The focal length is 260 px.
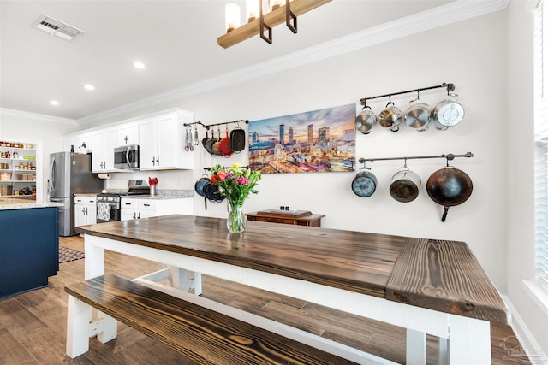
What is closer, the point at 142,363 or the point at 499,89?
the point at 142,363

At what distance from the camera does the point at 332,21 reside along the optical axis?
271 cm

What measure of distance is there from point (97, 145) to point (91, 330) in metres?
4.94

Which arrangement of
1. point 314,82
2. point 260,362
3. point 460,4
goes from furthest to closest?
point 314,82 → point 460,4 → point 260,362

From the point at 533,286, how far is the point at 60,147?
329 inches

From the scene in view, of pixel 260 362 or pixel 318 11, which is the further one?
pixel 318 11

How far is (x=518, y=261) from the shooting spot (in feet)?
6.59

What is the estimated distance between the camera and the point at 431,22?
2.61 m

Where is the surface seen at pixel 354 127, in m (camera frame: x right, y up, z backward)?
(0.91, 0.62, -2.99)

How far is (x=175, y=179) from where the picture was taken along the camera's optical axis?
4.75 meters

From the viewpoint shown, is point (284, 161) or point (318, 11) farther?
point (284, 161)

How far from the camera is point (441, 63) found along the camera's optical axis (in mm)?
2586

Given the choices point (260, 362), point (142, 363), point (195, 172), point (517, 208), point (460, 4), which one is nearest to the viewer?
point (260, 362)

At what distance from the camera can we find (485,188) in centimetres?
238

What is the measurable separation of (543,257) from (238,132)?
335cm

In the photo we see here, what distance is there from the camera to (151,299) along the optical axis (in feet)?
5.03

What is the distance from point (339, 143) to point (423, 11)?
147 cm

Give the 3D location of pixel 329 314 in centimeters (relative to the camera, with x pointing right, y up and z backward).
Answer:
(45, -107, -214)

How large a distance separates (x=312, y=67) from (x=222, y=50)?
115 cm

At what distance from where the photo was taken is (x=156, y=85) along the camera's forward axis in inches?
171

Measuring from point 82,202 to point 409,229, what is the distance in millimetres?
5964

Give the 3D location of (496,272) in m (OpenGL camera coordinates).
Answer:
(1.97, -0.80, -2.35)

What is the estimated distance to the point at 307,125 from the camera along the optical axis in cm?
331
